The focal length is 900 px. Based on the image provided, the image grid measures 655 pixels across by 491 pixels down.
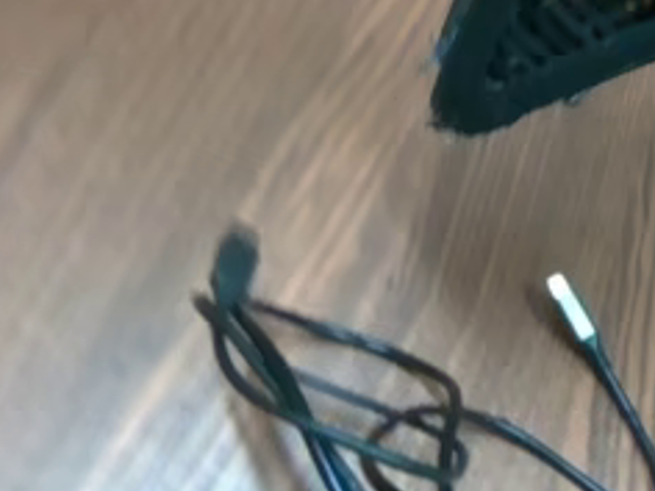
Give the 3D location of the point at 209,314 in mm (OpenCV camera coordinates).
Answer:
(-47, 28, 379)

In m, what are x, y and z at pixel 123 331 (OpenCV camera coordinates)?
(-0.080, 0.034, 0.378)

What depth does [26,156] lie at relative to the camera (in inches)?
16.57

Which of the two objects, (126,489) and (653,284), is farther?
(653,284)

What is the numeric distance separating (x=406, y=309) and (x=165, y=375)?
10.0cm

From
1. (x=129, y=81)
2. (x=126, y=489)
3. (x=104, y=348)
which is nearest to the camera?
(x=126, y=489)

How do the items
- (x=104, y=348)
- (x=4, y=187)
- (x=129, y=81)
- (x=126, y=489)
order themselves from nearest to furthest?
(x=126, y=489) → (x=104, y=348) → (x=4, y=187) → (x=129, y=81)

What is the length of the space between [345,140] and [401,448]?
149 millimetres

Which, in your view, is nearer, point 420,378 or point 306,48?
point 420,378

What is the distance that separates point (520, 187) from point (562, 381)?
0.097 meters

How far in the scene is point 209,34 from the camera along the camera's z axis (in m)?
0.460

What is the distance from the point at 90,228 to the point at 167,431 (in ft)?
0.325

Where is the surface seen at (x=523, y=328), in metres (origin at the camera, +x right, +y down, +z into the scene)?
(0.083, 0.035, 0.378)

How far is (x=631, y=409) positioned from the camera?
357 mm

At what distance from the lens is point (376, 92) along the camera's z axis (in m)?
0.442

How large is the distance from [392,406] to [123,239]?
13.6cm

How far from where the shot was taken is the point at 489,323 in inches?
14.94

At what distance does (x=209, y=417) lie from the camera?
359mm

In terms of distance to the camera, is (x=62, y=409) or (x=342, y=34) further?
(x=342, y=34)

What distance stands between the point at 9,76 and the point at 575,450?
12.18 inches

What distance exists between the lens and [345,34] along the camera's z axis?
461mm

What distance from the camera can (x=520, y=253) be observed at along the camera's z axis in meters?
0.396

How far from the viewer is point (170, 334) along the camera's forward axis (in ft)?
1.237
